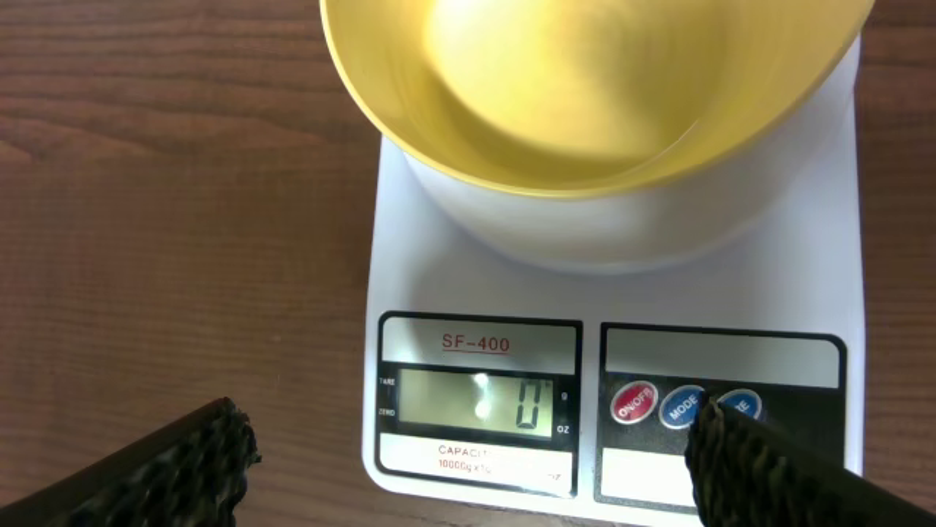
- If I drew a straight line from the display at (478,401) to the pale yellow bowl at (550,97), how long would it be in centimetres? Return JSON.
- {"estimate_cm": 9.8}
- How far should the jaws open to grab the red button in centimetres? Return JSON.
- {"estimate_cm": 1.3}
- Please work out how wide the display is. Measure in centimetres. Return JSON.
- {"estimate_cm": 1.8}
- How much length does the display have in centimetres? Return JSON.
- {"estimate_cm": 5.1}
